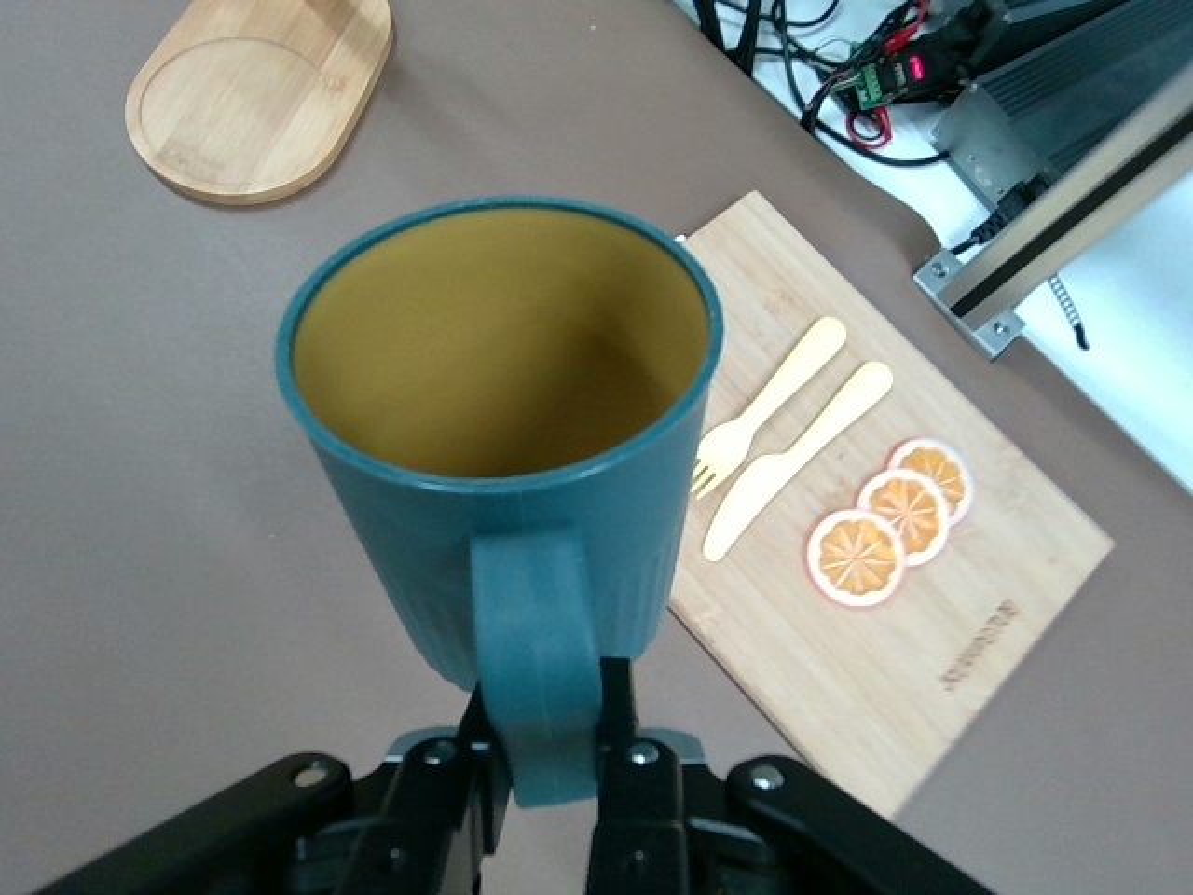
1. Which half of a mirrored copy of this photo contains the handle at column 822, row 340, left or right?
A. right B. left
B
2. To make the cup as far from the camera as the handle, which way would the cup need to move, away from the camera or toward the camera?
A. away from the camera B. toward the camera
A
3. Which way, left or right in the camera's view, would the cup move if kicked on the side turned away from the handle?
A. right B. left
A
4. Flicking between left and right images of a stereo camera here, which would appear to jump more: the cup or the handle?
A. the handle B. the cup
B
